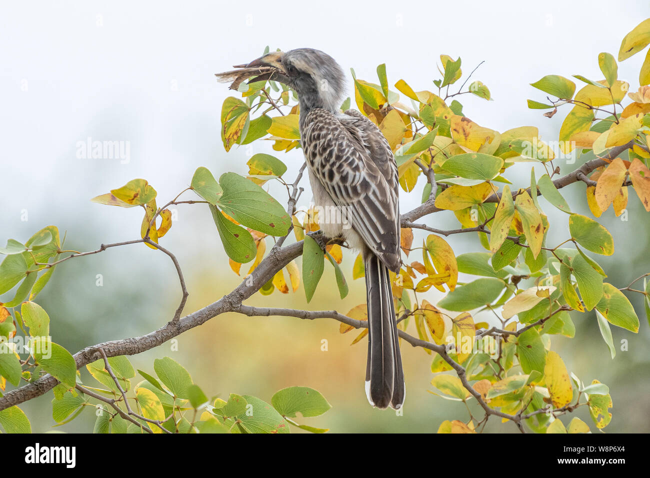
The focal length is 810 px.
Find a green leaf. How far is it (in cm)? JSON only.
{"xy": [252, 205], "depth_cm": 74.0}
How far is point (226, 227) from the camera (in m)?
0.76
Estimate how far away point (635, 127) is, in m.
0.76
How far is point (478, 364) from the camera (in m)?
0.88
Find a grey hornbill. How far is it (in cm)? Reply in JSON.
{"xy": [350, 191], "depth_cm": 94.3}
